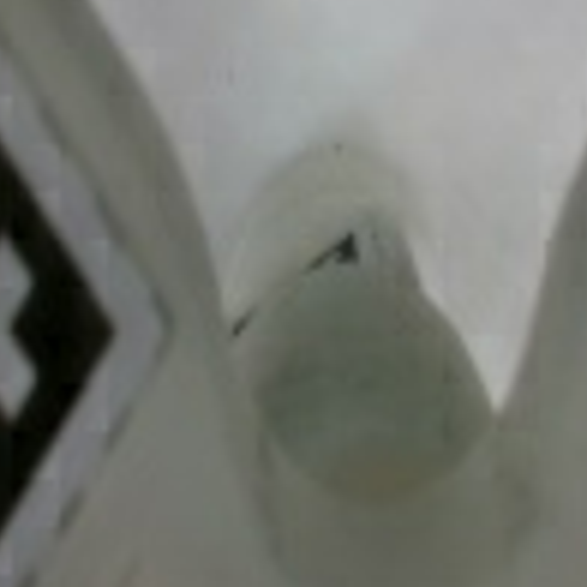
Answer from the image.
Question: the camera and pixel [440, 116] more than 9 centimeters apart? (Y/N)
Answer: Y

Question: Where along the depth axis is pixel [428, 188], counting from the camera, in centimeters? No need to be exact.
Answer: 17

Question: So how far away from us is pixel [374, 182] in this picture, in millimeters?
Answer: 173

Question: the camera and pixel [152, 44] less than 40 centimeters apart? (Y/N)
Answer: Y

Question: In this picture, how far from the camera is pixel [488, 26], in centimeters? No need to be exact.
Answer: 17

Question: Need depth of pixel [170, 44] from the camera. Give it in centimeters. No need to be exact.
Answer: 17

